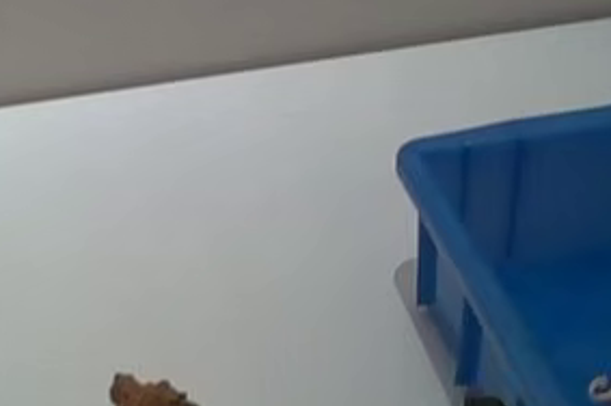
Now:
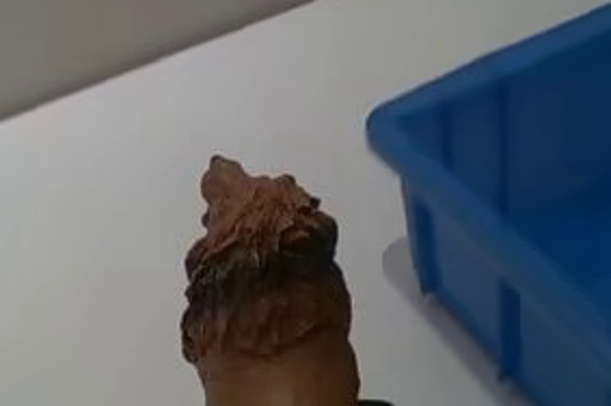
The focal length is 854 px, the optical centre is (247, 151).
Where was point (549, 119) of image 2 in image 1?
[560, 187]
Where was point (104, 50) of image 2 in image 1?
[215, 51]
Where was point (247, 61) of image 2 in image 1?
[332, 86]
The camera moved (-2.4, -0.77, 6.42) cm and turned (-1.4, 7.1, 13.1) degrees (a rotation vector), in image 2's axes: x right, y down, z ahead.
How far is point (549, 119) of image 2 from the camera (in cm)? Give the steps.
Match in image 1: (560, 187)
Lens distortion: small
Without the rotation = (560, 187) rotated by (1.4, -7.1, -13.1) degrees = (443, 108)
Parallax in x = 443 − 549 = -106 px
Pixels from centre = 443 − 247 = 196 px
Depth = (focal length × move right − pixels from centre × move ahead) / parallax = (854 × (-2.4) − 196 × 6.42) / (-106) = (-2049.6 − 1258.32) / (-106) = -3307.92 / (-106) = 31.2 cm
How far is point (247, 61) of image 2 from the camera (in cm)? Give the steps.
Match in image 1: (332, 86)
Lens distortion: small
Without the rotation = (332, 86) rotated by (1.4, -7.1, -13.1) degrees = (208, 60)
Parallax in x = 208 − 247 = -39 px
Pixels from centre = 208 − 247 = -39 px
Depth = (focal length × move right − pixels from centre × move ahead) / parallax = (854 × (-2.4) − (-39) × 6.42) / (-39) = (-2049.6 − (-250.38)) / (-39) = -1799.22 / (-39) = 46.1 cm
